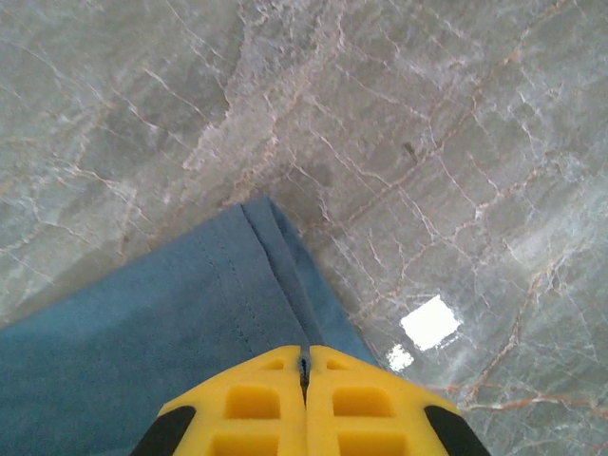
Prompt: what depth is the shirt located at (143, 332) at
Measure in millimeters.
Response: ~145 millimeters.

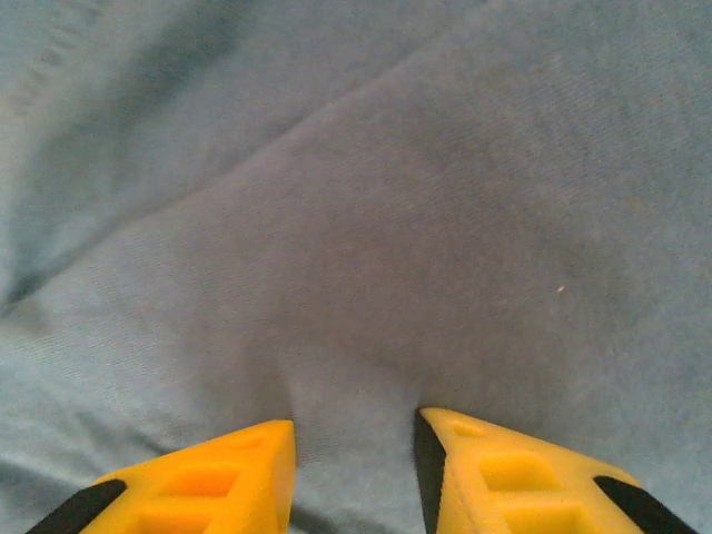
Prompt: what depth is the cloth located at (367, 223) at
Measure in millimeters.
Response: ~80 millimeters.

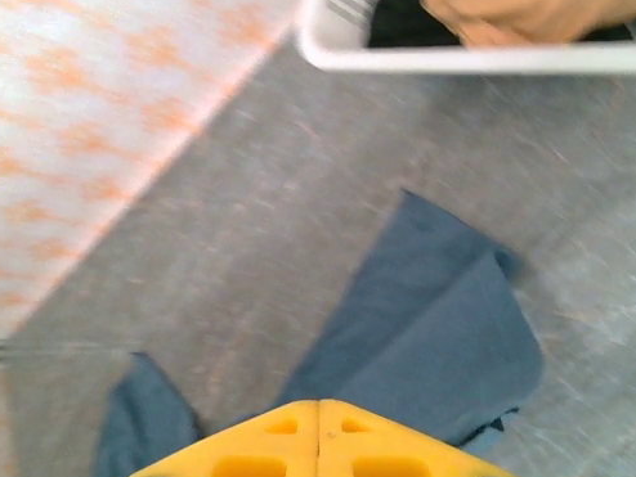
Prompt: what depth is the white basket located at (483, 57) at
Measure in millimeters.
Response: ~279 millimeters.

